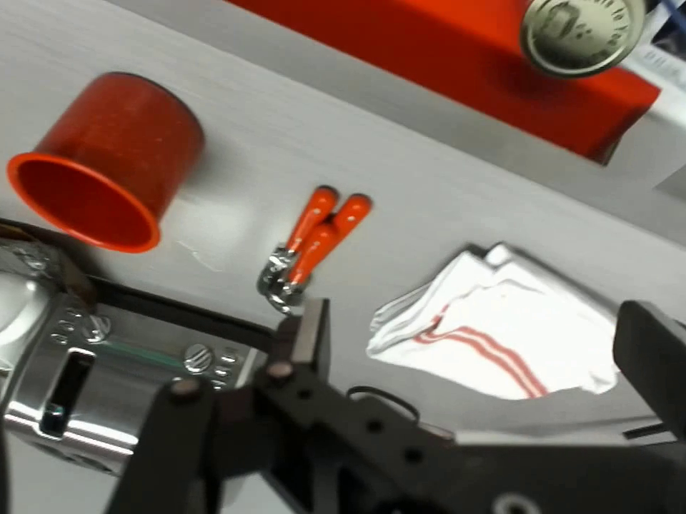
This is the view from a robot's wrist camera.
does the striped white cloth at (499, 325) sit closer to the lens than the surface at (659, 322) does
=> no
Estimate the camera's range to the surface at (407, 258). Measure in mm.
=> approximately 434 millimetres
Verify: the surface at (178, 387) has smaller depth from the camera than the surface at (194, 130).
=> yes
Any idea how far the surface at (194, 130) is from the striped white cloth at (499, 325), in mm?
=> approximately 270 millimetres
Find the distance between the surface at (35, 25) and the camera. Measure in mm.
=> approximately 322 millimetres
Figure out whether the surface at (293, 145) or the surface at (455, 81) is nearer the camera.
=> the surface at (293, 145)
